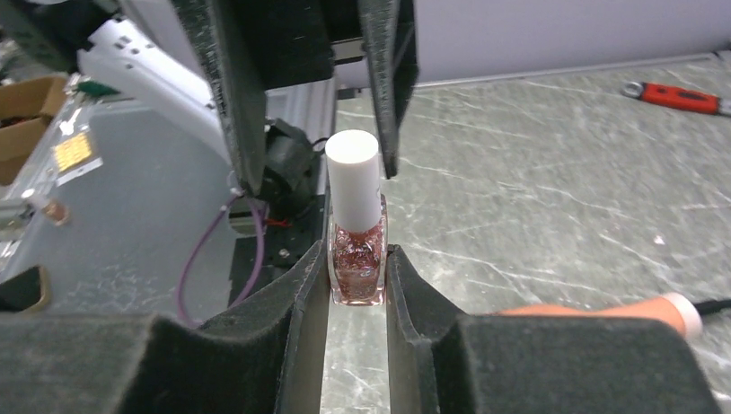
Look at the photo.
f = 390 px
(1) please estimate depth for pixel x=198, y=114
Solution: 43.2cm, roughly.
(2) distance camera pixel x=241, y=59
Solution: I'd say 16.9cm.
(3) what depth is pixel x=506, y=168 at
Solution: Approximately 57.8cm.
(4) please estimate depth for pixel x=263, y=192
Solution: Around 48.6cm.
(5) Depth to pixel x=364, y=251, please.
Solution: I'd estimate 12.9cm.
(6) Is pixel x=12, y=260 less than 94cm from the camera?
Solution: yes
